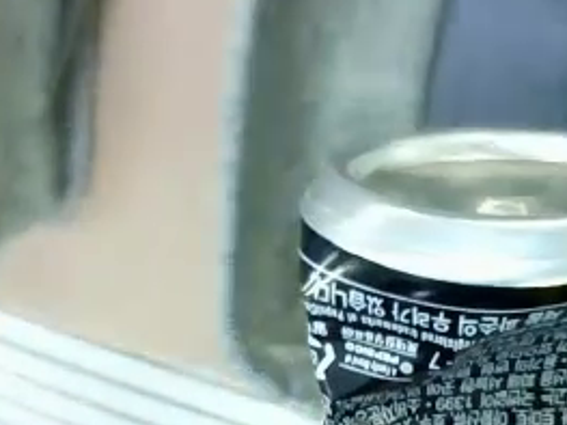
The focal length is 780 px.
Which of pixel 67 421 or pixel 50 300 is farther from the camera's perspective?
pixel 67 421

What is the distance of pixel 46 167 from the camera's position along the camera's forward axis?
34.9cm

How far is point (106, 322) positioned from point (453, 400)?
32.0 centimetres

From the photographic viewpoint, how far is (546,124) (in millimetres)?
284

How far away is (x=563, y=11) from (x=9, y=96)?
0.213 meters

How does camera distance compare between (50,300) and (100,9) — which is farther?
(50,300)

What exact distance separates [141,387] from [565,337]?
529mm

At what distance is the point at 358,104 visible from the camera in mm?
294

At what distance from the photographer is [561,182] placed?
11.3 cm

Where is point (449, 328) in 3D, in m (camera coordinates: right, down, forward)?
(0.023, 0.016, 0.105)

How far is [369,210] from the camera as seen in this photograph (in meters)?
0.109

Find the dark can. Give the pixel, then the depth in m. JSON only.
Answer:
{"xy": [492, 357], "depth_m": 0.105}

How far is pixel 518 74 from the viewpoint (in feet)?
0.928

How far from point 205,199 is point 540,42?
162 mm

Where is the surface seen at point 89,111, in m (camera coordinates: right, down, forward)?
(-0.091, -0.049, 0.363)

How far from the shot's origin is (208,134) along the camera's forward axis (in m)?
0.349

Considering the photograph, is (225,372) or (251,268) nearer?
(251,268)

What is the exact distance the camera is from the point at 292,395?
0.275m
